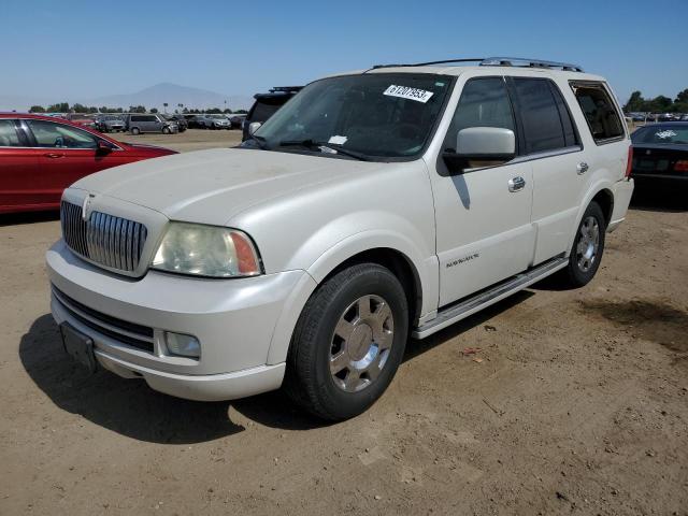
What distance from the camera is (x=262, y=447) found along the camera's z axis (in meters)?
2.88

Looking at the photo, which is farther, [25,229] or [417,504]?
[25,229]

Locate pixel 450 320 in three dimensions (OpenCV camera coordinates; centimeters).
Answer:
(66, 39, 354)

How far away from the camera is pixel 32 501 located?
8.14 feet

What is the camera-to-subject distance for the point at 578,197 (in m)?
4.78

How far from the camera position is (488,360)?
3.88 meters

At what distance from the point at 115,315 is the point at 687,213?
9688 mm

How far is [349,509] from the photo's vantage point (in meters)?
2.44

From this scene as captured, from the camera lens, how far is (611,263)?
251 inches

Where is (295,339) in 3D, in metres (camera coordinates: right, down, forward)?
(-0.23, 0.38, 2.70)

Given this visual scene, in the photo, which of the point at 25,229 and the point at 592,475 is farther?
the point at 25,229

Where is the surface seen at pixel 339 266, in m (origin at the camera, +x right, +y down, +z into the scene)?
(-0.02, 0.04, 2.89)

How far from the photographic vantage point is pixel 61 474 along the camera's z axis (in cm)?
266

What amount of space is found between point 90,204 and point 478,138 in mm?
2130

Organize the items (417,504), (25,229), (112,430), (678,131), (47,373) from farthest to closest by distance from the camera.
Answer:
(678,131)
(25,229)
(47,373)
(112,430)
(417,504)

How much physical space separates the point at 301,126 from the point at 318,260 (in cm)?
160

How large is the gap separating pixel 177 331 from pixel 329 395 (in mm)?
850

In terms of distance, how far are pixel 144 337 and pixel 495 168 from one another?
2.42m

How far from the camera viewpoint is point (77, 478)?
8.62ft

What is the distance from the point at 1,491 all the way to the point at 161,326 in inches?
40.9

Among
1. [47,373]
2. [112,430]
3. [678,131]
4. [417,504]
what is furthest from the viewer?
[678,131]

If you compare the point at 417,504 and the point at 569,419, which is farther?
the point at 569,419

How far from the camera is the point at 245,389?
8.53 feet
